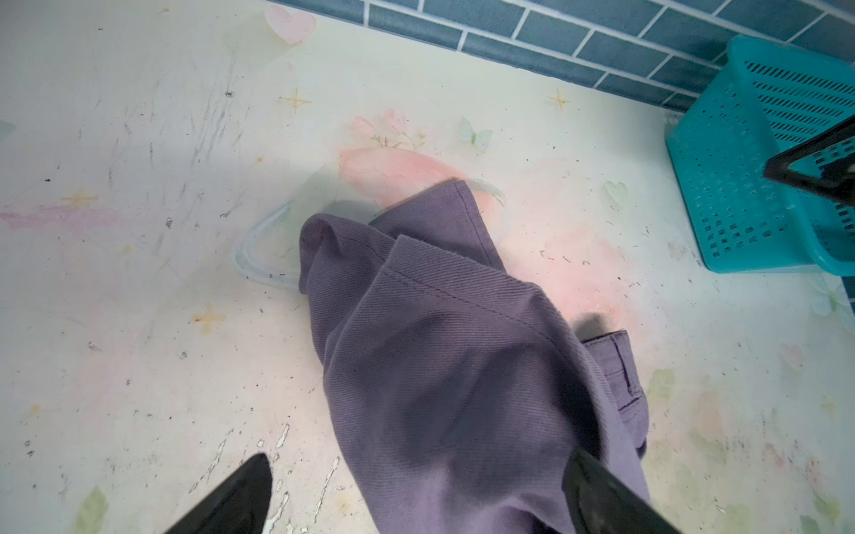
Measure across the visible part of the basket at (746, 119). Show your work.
Actual span ≈ 26.0 cm
Edges: (760, 39), (760, 270)
Span in pixels = 270 − 39 = 231 px
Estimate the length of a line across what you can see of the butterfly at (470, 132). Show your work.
Actual span ≈ 3.8 cm
Edges: (458, 127), (488, 141)
Span in pixels = √((488 − 458)² + (141 − 127)²) = 33 px
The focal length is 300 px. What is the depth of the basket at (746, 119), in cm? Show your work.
Depth = focal length × actual span / span in pixels = 300 × 26.0 / 231 = 33.8 cm
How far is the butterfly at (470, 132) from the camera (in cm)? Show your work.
Depth = focal length × actual span / span in pixels = 300 × 3.8 / 33 = 34.5 cm
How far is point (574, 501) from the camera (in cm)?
8.6
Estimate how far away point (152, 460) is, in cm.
20.4
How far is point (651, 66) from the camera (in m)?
0.412
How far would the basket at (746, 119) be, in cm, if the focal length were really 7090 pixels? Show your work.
Depth = focal length × actual span / span in pixels = 7090 × 26.0 / 231 = 798.0 cm
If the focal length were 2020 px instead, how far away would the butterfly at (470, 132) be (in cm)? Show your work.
Depth = focal length × actual span / span in pixels = 2020 × 3.8 / 33 = 232.6 cm
